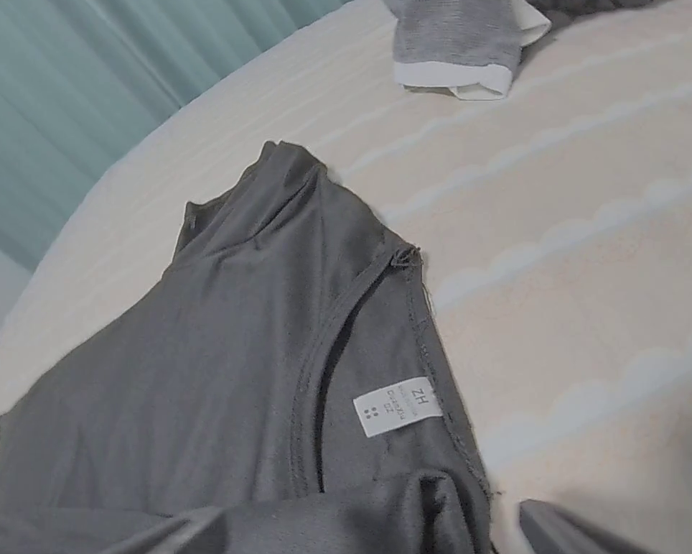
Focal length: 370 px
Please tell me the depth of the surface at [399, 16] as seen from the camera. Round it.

32 centimetres

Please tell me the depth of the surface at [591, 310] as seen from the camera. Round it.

13 centimetres

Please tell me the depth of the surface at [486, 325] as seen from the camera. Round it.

15 centimetres

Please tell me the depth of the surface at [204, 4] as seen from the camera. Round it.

122 centimetres

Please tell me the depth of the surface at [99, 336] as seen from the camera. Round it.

35 centimetres

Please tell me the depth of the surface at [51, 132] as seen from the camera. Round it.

150 centimetres

